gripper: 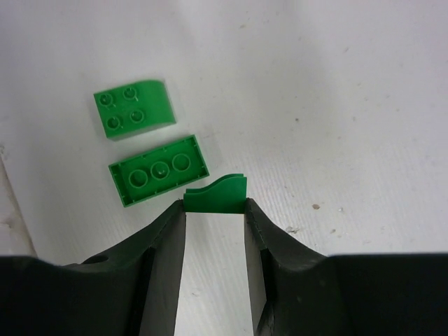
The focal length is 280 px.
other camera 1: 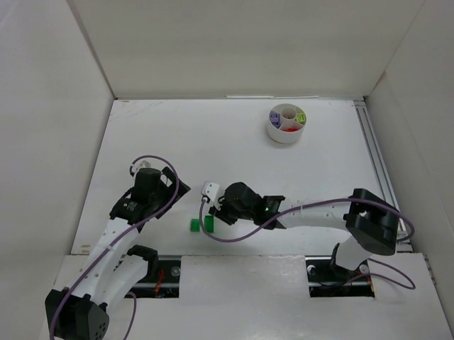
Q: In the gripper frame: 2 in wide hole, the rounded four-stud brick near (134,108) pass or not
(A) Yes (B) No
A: (A) Yes
